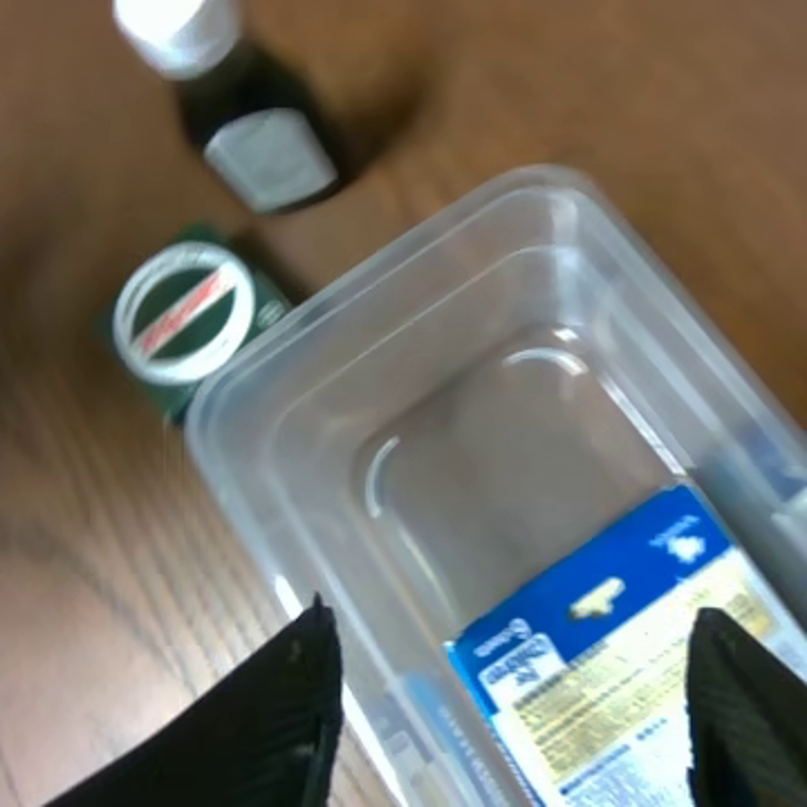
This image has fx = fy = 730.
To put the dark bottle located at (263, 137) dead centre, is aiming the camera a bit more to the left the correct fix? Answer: Yes.
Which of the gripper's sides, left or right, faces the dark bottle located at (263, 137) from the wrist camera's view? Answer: Left.
